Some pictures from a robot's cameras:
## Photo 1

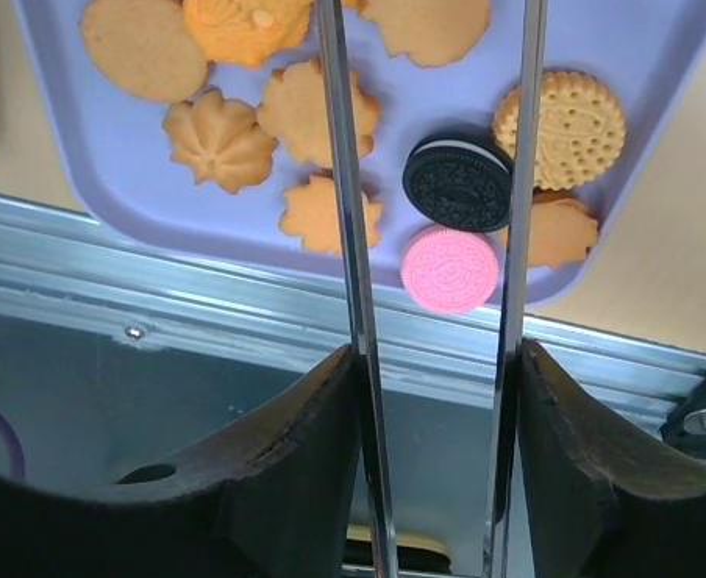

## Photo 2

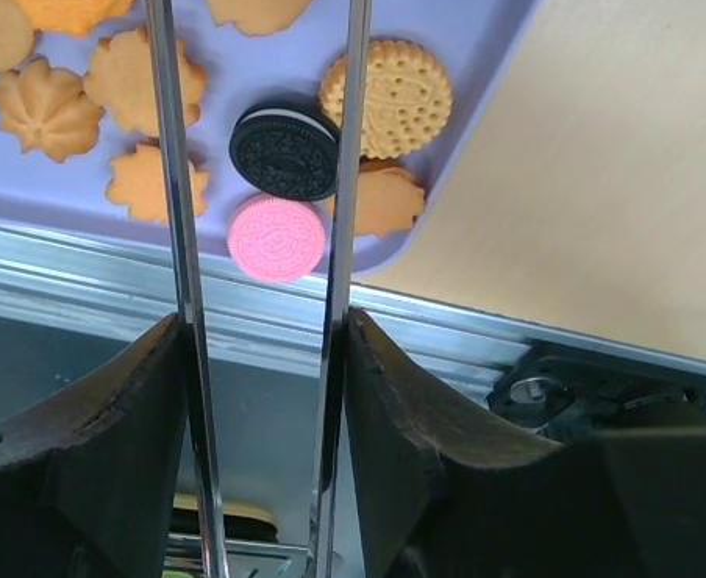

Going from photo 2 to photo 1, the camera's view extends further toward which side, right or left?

Left

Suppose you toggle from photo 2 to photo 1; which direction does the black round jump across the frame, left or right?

Right

